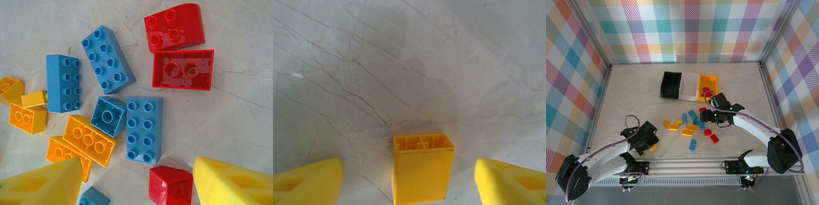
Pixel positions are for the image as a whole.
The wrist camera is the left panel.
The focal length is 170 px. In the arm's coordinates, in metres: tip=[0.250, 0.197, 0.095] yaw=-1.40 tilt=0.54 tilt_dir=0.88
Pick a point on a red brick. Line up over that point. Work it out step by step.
Red brick: pixel (168, 184)
Where the gripper would land: (167, 132)
Error right in the picture: about 0.007 m
Error up in the picture: about -0.040 m
Picture right, in the arm's axes = (cos(yaw), sin(yaw)) = (cos(-1.40), sin(-1.40)) = (0.170, -0.985)
Picture up, in the arm's axes = (-sin(yaw), cos(yaw)) = (0.985, 0.170)
Move = error right * picture right + error up * picture up = 0.007 * (0.170, -0.985) + (-0.040) * (0.985, 0.170) = (-0.038, -0.014) m
New position = tip + move = (0.250, 0.197) + (-0.038, -0.014) = (0.212, 0.183) m
Distance to move = sqrt((-0.038)^2 + (-0.014)^2) = 0.040 m
Already lined up (within 0.02 m)? 0.040 >= 0.02, so no
